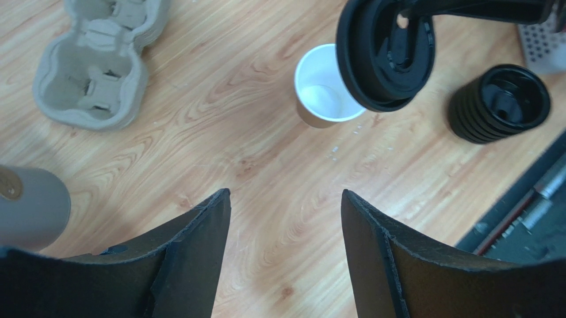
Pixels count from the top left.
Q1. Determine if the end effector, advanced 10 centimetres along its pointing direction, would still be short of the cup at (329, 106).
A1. Yes.

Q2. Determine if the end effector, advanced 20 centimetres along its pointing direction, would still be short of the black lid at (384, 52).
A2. No.

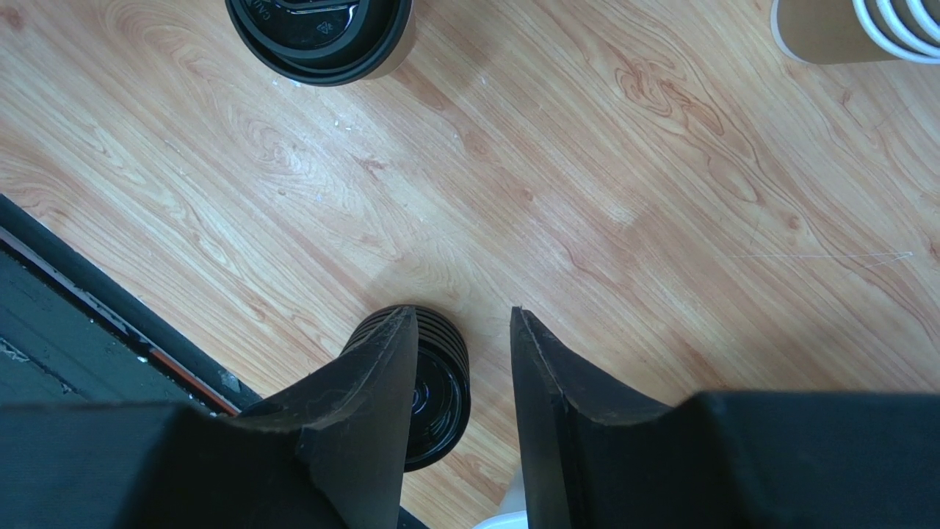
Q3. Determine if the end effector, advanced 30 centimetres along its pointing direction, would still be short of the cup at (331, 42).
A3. No.

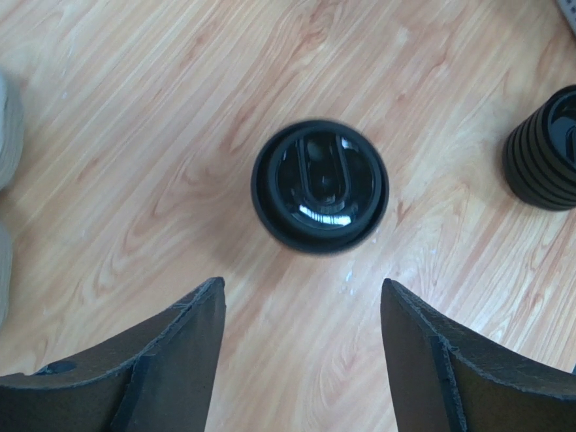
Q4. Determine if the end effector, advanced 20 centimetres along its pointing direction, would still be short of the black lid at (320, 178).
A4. No.

